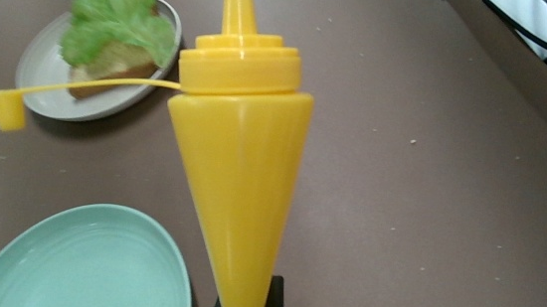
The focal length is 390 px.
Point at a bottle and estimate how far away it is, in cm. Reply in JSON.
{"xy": [240, 115], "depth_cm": 10.1}
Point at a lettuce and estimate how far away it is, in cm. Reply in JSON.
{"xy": [115, 11], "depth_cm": 43.1}
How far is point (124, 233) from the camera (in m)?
0.33
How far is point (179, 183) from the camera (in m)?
0.36
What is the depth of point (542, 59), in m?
0.37
